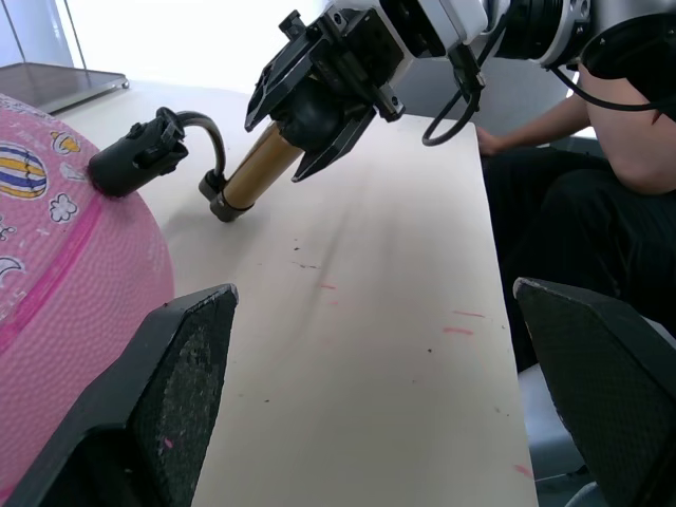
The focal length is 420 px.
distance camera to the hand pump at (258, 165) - 32.0cm
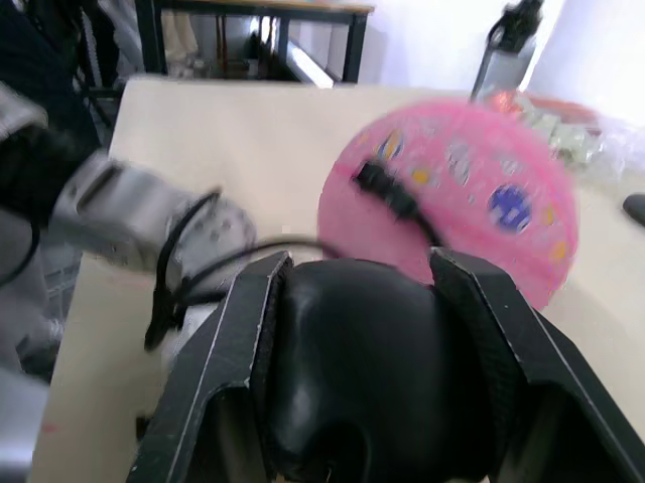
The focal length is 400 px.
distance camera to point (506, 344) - 6.1cm
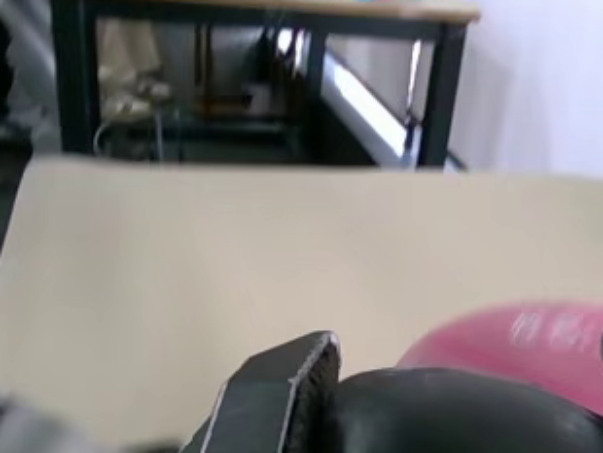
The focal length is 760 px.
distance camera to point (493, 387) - 7.8cm
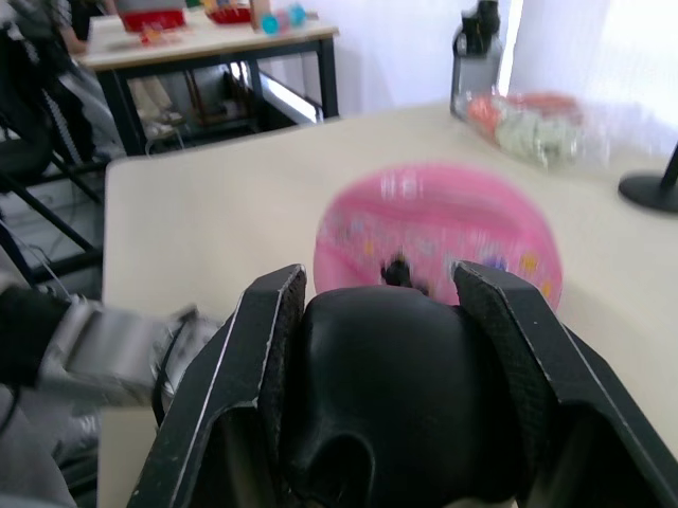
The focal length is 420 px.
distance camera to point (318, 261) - 31.4cm
